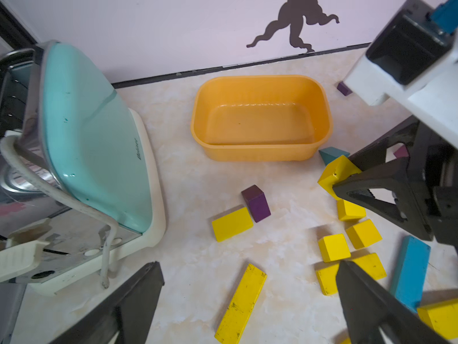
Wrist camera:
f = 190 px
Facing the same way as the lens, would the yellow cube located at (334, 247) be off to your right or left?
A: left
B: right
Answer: B
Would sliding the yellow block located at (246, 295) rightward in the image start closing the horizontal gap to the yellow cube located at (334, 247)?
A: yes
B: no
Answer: A
